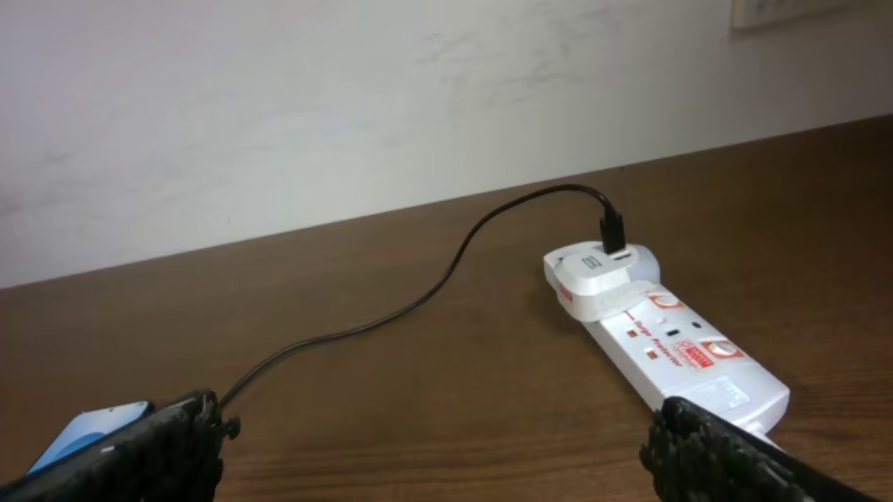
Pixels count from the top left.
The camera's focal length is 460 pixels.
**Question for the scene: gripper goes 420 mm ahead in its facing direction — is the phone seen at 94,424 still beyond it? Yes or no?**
No.

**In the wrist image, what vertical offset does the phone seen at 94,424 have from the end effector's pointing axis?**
Down by 213 mm.

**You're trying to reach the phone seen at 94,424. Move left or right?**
Left.

